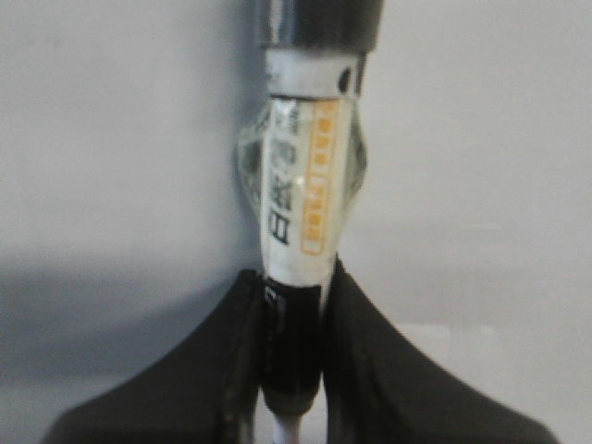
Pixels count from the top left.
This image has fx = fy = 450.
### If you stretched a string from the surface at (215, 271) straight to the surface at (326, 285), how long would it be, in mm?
Approximately 39 millimeters

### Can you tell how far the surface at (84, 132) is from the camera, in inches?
Approximately 4.3 inches

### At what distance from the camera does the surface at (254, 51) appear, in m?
Approximately 0.104 meters

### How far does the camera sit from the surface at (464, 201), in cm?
Approximately 12.2 centimeters

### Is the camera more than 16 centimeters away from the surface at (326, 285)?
Nope

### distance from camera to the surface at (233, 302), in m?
Approximately 0.102 meters

